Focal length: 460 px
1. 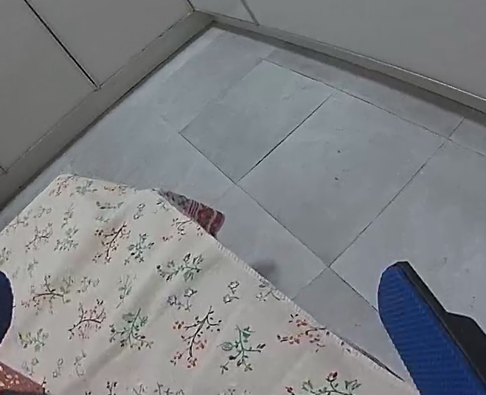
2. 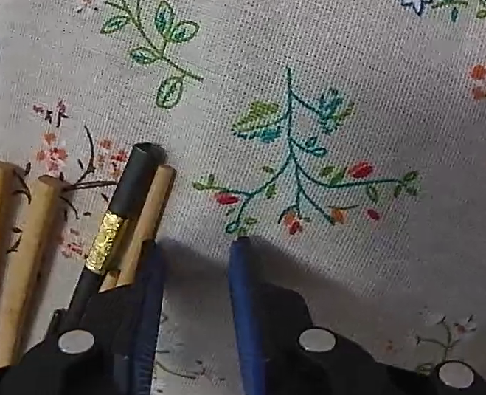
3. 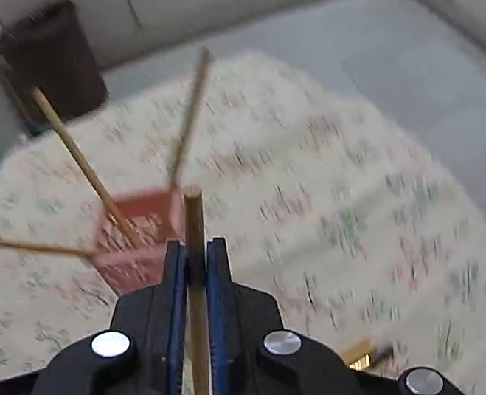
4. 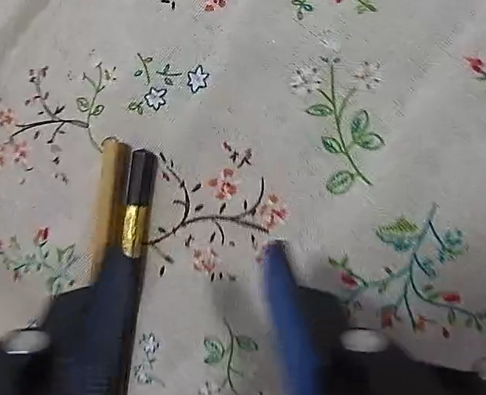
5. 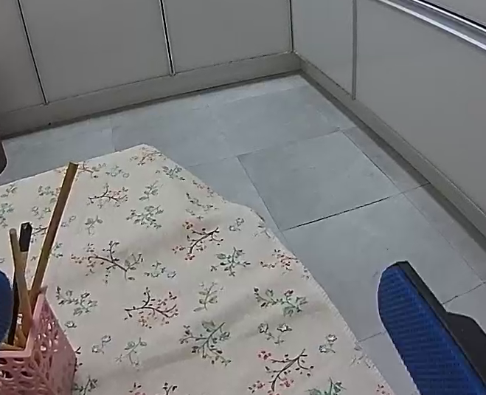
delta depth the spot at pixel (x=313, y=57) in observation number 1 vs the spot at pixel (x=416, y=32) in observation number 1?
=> 42.9 centimeters
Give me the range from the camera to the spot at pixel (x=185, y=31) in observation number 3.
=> 135.1 centimeters
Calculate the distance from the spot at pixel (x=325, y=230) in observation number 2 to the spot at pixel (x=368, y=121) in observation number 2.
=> 3.1 centimeters
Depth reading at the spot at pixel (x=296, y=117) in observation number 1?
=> 96.2 centimeters
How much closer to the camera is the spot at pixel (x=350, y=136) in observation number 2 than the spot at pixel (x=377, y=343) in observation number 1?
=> 47.4 centimeters
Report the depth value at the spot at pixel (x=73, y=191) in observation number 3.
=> 56.6 centimeters
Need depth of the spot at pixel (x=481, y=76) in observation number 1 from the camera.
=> 59.1 centimeters
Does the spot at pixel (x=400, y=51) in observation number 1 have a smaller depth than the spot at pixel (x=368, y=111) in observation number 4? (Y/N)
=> N
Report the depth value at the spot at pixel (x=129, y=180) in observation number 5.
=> 62.8 centimeters
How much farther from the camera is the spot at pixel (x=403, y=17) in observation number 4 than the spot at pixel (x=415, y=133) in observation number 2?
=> 2.8 centimeters
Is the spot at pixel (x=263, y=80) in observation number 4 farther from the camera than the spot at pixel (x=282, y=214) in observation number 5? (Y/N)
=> N
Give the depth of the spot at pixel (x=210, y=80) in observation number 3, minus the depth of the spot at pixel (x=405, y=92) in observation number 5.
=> -27.8 centimeters
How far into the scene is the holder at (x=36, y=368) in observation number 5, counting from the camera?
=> 31.7 centimeters
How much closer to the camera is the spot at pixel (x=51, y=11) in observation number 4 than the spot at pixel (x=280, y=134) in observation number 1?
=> 76.8 centimeters
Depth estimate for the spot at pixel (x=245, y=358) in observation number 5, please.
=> 40.8 centimeters
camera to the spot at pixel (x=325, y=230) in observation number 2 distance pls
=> 12.2 centimeters
